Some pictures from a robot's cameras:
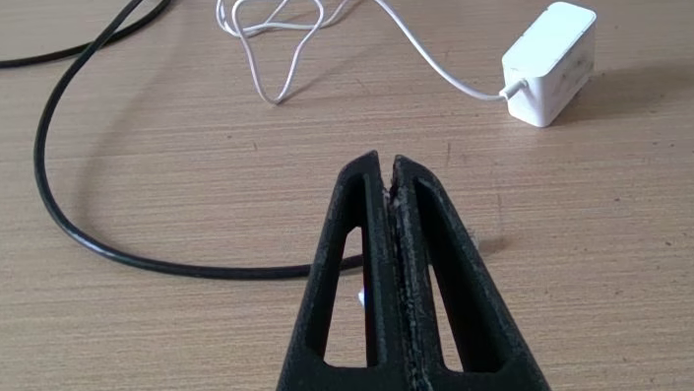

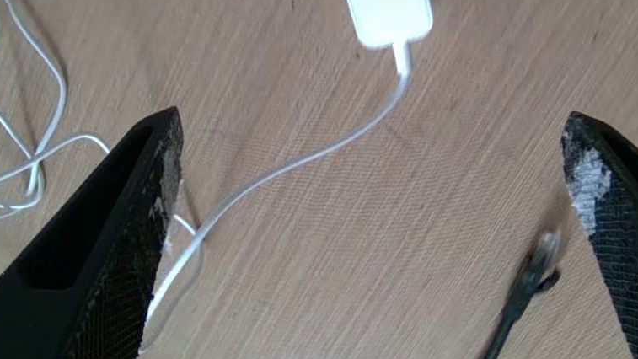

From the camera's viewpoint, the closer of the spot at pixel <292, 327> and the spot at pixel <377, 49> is the spot at pixel <377, 49>.
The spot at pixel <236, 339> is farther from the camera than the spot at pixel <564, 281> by 0.057 meters.
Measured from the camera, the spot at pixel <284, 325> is 0.302 meters away.
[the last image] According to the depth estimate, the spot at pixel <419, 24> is 0.202 meters from the camera.
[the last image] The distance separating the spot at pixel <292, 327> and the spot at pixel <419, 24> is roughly 0.177 meters.
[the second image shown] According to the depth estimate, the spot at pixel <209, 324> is 0.315 meters from the camera.
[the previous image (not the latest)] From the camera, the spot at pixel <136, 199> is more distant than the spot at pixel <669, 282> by 0.060 meters.
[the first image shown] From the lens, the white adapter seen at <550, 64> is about 0.355 meters away.
